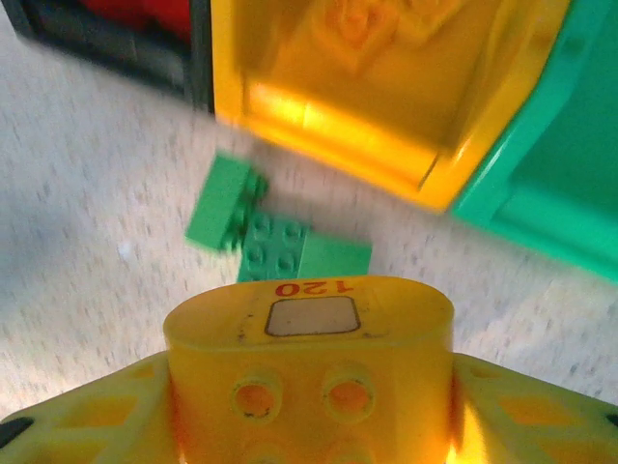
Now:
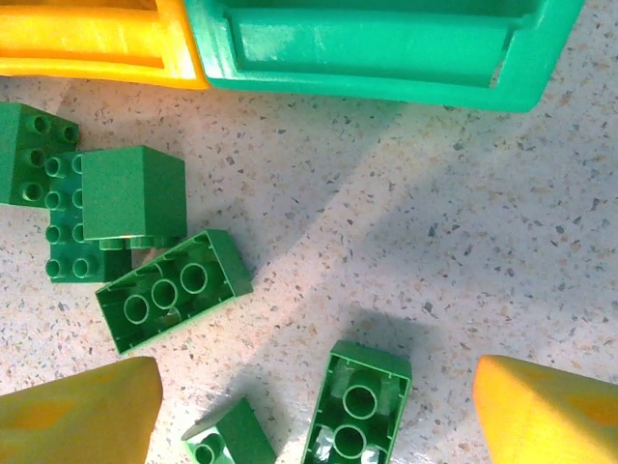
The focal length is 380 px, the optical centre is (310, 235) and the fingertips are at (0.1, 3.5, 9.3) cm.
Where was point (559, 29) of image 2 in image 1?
out of view
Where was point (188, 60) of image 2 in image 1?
[449, 195]
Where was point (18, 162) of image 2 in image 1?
[233, 217]
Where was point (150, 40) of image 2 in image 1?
[418, 164]
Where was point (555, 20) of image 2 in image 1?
out of view
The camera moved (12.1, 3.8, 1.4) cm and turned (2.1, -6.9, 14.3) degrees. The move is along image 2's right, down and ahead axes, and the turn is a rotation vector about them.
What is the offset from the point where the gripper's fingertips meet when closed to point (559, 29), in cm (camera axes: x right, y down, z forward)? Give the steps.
In image 1: out of view, so can't triangulate
Depth by eye: about 10.5 cm
Right of the camera: about 7.0 cm
Down from the camera: about -5.8 cm
From the fingertips = (right, down, depth) - fingertips = (7.0, -5.8, 10.5) - (0.1, 3.5, 9.3) = (6.9, -9.3, 1.2) cm
Between the fingers? no
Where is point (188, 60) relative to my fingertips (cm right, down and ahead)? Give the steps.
In image 1: (449, 195)
Lens distortion: small
With the camera's turn undone = (449, 195) rotated by (-2.1, 6.9, -14.3) degrees = (489, 167)
Shift in x = 489 - 188 = 301 px
Pixels from centre = 489 - 310 = 179 px
Depth = (focal length * move right - pixels from centre * move ahead) / shift = (380 * 12.1 - 179 * 1.4) / 301 = (4598 - 250.6) / 301 = 4347.4 / 301 = 14.4 cm
Right of the camera = (x - centre x) * depth / focal length = (188 - 310) * 14.4 / 380 = -4.6 cm
Down from the camera = (y - centre y) * depth / focal length = (60 - 235) * 14.4 / 380 = -6.6 cm
From the fingertips = (right, down, depth) - fingertips = (-4.6, -6.6, 14.4) - (0.1, 3.5, 9.3) = (-4.7, -10.1, 5.1) cm
Between the fingers? no
